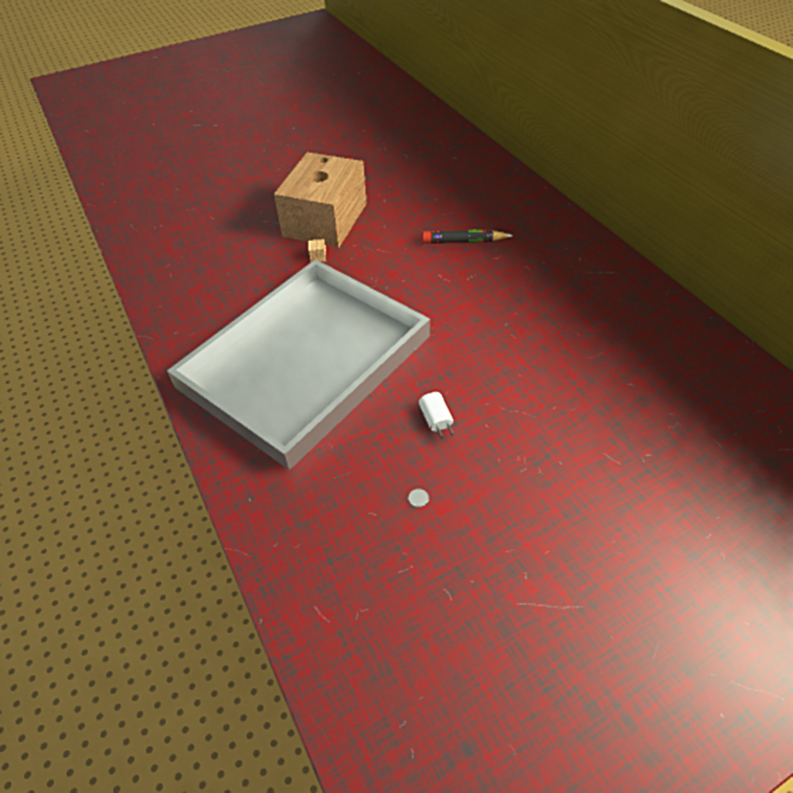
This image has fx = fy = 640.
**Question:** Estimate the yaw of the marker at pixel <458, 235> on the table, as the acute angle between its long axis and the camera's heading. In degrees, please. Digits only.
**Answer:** 88

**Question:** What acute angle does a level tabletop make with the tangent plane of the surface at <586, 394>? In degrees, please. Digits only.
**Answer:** 0

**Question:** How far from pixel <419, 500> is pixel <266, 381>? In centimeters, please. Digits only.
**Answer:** 24.5

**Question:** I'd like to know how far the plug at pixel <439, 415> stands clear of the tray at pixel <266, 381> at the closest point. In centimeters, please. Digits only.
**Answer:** 6.0

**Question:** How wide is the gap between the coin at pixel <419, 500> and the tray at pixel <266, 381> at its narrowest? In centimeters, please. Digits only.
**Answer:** 12.3

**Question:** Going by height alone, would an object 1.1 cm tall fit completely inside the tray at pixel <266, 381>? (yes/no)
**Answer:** yes

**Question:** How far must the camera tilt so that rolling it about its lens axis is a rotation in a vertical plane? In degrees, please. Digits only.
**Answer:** 51

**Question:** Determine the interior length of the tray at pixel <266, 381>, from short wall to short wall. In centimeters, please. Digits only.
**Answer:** 24.2

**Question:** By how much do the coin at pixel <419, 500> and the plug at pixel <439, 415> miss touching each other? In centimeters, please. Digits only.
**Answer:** 6.6

